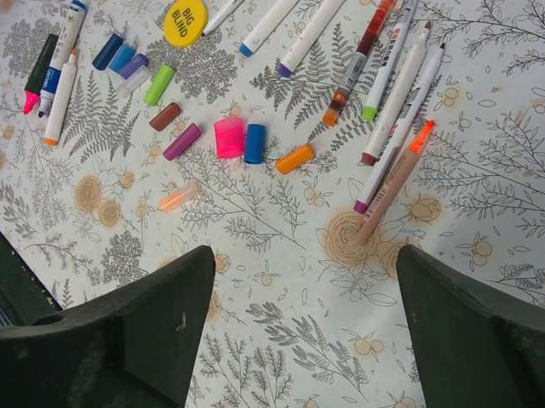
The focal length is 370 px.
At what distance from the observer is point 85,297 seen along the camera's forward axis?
389mm

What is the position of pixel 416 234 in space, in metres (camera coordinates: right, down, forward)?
(0.100, 0.021, 0.247)

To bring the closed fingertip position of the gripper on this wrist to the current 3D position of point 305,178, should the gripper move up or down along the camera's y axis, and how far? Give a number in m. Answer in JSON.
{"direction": "up", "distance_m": 0.041}

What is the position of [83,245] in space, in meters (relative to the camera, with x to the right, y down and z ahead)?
(-0.194, 0.043, 0.400)

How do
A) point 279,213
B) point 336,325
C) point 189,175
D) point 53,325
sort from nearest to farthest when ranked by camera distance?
1. point 53,325
2. point 336,325
3. point 279,213
4. point 189,175

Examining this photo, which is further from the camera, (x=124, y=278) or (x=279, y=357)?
(x=124, y=278)

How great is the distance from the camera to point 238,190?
31.9 cm

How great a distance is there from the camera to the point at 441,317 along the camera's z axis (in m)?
0.096

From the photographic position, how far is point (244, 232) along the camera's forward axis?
31.1cm

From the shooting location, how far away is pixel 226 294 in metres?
0.312

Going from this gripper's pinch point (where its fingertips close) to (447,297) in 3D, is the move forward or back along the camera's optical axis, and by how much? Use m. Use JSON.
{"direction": "back", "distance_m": 0.057}

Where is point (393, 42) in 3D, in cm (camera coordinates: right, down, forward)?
(8.9, -11.9, 26.2)

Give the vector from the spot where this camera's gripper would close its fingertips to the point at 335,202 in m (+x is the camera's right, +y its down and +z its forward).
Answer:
(0.035, -0.021, 0.129)

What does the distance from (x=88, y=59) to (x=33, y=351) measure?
0.455m

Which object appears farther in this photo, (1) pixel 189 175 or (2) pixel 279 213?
(1) pixel 189 175

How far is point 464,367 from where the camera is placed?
0.268ft

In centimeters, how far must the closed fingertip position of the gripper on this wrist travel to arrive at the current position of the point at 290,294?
14.6

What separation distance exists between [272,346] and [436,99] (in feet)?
0.725

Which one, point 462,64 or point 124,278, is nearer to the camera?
point 462,64

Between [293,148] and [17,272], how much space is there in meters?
0.361

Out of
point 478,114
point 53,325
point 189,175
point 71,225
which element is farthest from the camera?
point 71,225

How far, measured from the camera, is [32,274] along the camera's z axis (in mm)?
433

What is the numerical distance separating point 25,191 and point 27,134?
0.070m

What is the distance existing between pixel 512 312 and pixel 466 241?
17.5 centimetres

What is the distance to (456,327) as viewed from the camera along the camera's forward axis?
87 millimetres

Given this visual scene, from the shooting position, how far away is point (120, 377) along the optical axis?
7.9 cm

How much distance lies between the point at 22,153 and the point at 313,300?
406 mm
